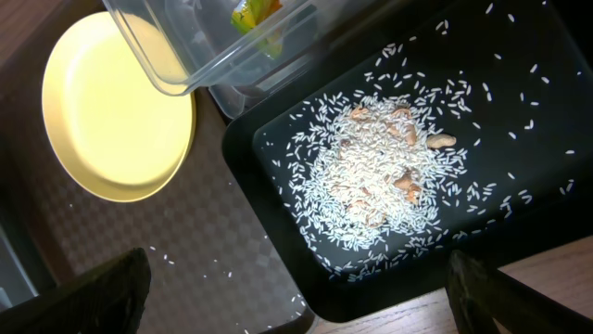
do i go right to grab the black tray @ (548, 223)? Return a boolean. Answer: True
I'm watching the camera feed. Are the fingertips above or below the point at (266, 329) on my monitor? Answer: Above
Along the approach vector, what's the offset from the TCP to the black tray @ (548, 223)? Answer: 10.8 centimeters
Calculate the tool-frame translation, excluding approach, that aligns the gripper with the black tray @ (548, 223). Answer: Right by 18.3 centimeters, down by 5.6 centimeters
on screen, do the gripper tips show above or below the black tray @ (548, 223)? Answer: Below
